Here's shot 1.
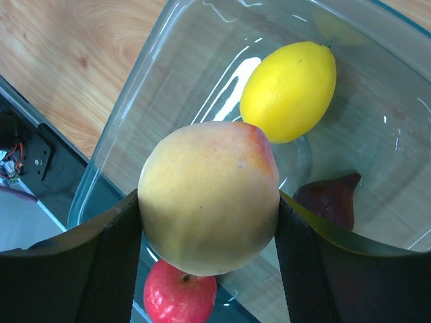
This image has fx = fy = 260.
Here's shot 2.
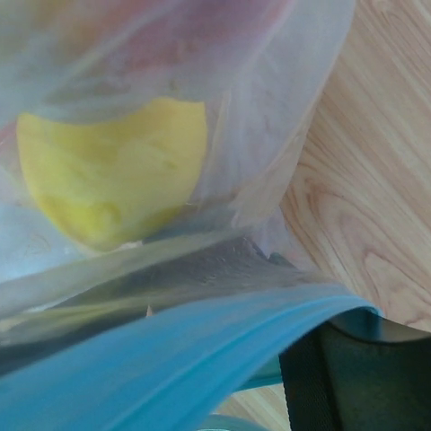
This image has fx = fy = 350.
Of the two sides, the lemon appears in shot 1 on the right.
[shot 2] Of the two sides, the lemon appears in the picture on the left.
